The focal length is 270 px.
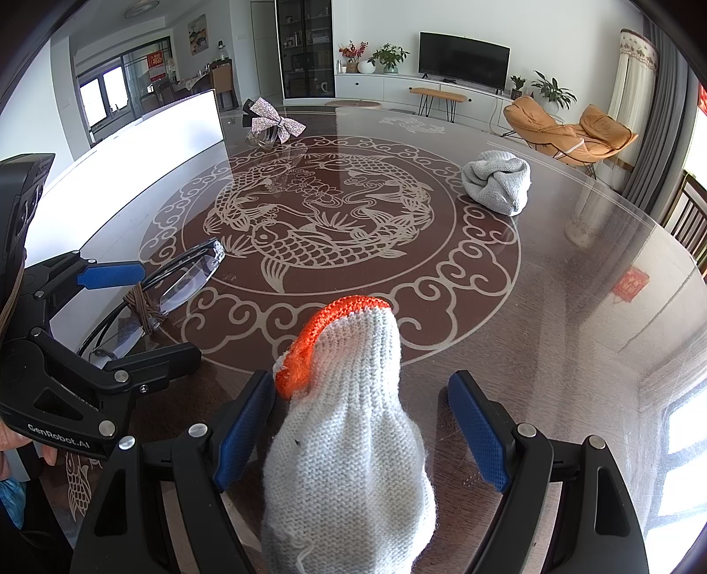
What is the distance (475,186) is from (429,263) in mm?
104

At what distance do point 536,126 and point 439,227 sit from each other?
1.685 metres

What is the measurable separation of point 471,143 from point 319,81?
10.683 feet

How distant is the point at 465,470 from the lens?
94mm

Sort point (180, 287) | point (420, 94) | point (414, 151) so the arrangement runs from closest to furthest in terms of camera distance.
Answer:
point (180, 287), point (414, 151), point (420, 94)

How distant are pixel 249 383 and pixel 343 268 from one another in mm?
93

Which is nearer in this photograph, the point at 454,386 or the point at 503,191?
the point at 454,386

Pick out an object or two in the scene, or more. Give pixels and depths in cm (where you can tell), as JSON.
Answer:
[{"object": "crumpled grey knitted glove", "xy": [497, 180], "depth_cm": 18.3}, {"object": "sparkling rhinestone bow", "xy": [276, 122], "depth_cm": 27.7}, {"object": "white container", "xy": [145, 133]}]

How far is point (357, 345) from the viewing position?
0.095 metres

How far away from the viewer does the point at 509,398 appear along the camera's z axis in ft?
0.368

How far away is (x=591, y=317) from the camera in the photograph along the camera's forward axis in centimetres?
13.9

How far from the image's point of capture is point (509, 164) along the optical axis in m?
0.177

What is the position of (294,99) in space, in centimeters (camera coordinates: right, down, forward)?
(-81.2, -260.1, 269.5)

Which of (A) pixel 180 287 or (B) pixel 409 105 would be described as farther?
(B) pixel 409 105

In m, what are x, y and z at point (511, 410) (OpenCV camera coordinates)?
(0.074, 0.052, 0.109)

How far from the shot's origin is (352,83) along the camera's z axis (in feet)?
7.400

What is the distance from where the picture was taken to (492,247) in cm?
17.8

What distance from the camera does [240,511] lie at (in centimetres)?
8.2
